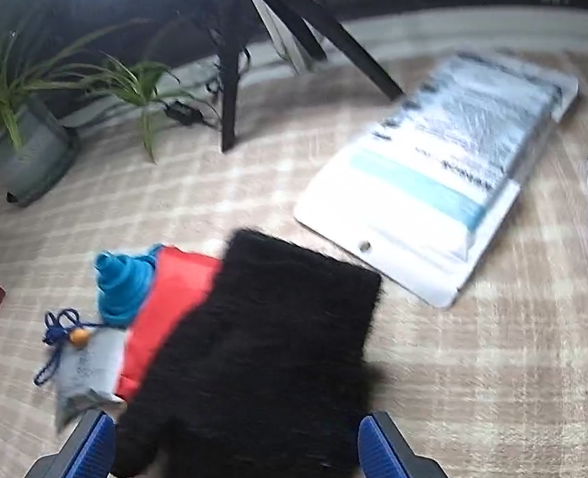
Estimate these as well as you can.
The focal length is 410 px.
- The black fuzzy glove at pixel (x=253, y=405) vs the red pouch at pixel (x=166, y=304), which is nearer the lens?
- The black fuzzy glove
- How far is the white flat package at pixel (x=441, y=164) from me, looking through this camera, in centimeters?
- 25 centimeters
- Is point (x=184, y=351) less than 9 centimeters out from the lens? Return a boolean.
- False
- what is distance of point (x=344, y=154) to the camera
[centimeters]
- 29 centimeters
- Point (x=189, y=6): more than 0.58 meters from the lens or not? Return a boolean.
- False
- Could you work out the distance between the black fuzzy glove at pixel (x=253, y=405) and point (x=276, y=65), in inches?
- 16 inches
